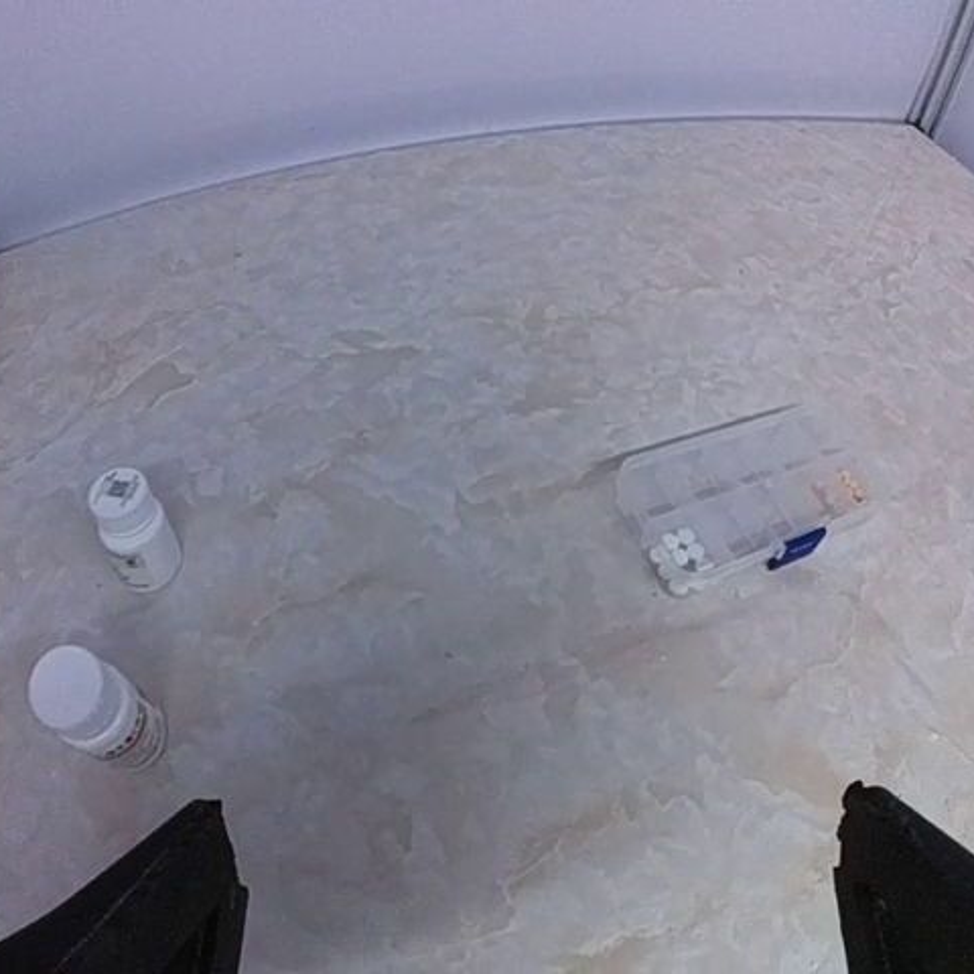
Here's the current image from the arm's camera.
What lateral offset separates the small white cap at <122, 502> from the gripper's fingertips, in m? I'd say 0.15 m to the left.
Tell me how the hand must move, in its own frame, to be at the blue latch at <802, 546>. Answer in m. Move the gripper 0.12 m to the right, 0.07 m down and 0.20 m forward.
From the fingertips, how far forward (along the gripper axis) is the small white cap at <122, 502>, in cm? 16 cm in the pointing direction.
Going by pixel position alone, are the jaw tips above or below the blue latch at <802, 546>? The jaw tips appear below the blue latch at <802, 546> in the image.
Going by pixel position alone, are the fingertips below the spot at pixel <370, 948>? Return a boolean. False.
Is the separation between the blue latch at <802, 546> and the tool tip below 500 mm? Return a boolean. true
